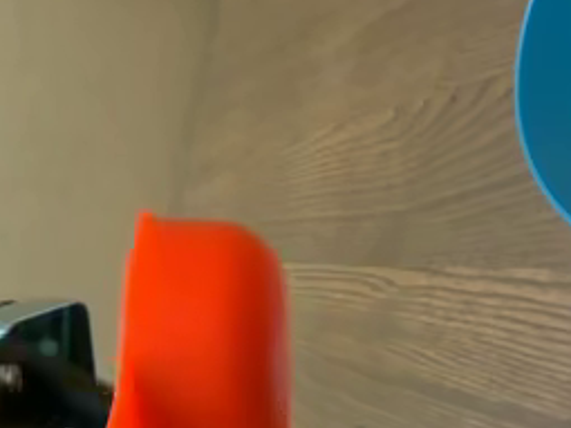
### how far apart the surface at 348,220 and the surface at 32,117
Best guess: 482 mm.

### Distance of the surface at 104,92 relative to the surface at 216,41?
Roughly 174 mm in a straight line.

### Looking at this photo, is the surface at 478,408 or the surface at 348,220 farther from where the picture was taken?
My answer is the surface at 348,220.

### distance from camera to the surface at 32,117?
Around 888 mm.

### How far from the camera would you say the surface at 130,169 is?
Depth: 957 mm.

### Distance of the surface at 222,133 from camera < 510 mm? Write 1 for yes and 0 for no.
0

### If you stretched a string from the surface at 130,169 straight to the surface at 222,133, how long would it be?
I'd say 145 mm.

